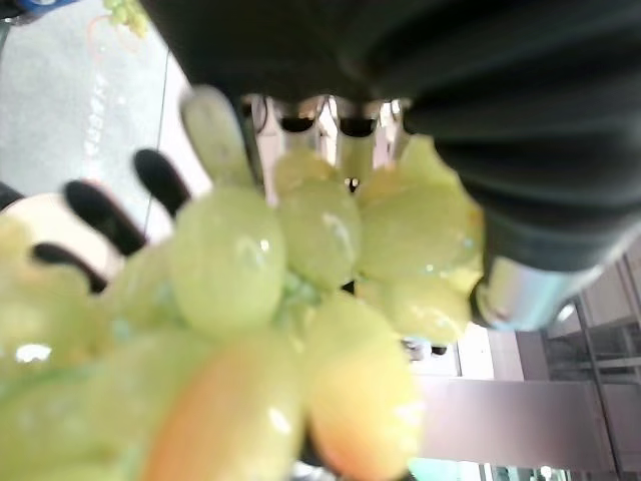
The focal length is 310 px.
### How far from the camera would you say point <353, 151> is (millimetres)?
119 millimetres

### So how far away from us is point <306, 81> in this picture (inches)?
2.7 inches

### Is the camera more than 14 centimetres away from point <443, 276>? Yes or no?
no

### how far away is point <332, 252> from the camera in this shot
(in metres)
0.083 metres

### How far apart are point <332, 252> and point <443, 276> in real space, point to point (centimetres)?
3.3 centimetres

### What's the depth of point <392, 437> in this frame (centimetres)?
7.4 centimetres

